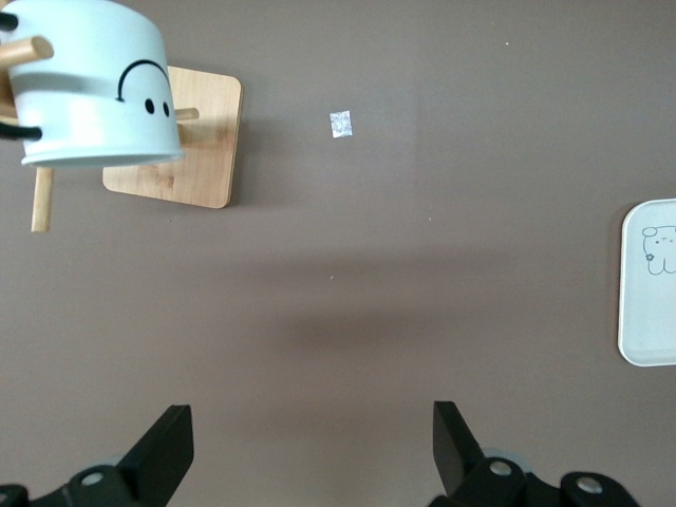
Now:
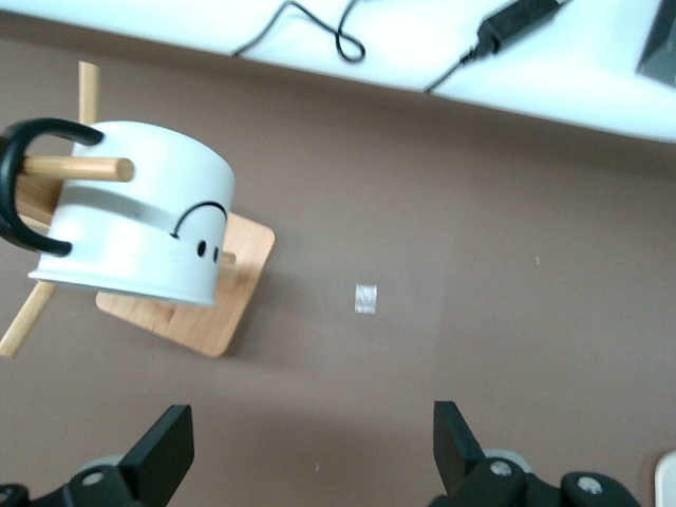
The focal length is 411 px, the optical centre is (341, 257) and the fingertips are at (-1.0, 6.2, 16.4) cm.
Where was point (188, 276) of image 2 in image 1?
[146, 132]
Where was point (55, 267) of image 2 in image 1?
[37, 150]
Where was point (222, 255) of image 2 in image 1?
[179, 110]
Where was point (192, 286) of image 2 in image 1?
[154, 141]
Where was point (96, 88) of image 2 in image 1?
out of view
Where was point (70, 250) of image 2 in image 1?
[41, 133]
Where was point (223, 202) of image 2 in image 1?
[154, 57]
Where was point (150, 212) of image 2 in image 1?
[90, 83]
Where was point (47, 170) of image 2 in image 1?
out of view
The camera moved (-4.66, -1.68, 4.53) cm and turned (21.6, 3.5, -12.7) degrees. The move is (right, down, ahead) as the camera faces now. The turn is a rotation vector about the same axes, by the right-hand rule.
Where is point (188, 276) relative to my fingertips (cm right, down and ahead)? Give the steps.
Same point in image 1: (146, 132)
Lens distortion: small
With the camera's turn undone = (146, 132) rotated by (-21.6, -3.5, 12.7) degrees = (142, 247)
Disparity in x = 142 - 188 = -46 px
Pixels from centre = 142 - 341 = -199 px
Depth = (focal length · move right - pixels from centre · move ahead) / disparity = (411 · (-4.66) - (-199) · 4.53) / (-46) = (-1915.26 - (-901.47)) / (-46) = -1013.79 / (-46) = 22.0 cm
Right of the camera = (x - centre x) · depth / focal length = (188 - 341) · 22.0 / 411 = -8.2 cm
Down from the camera = (y - centre y) · depth / focal length = (276 - 257) · 22.0 / 411 = 1.0 cm
From the fingertips = (right, down, depth) - fingertips = (-8.2, 1.0, 22.0) - (-1.0, 6.2, 16.4) = (-7.2, -5.2, 5.6) cm
If I closed now, would that point be between the fingertips? no
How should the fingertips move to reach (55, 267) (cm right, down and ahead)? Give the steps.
Same point in image 1: (37, 150)
Lens distortion: small, but the shift is too small to rely on once the turn is undone
Depth ≈ 19.3 cm
Right of the camera ≈ -13.6 cm
Down from the camera ≈ 0.5 cm
From the fingertips = (right, down, depth) - fingertips = (-13.6, 0.5, 19.3) - (-1.0, 6.2, 16.4) = (-12.6, -5.7, 2.9) cm
If I closed now, would that point be between the fingertips? no
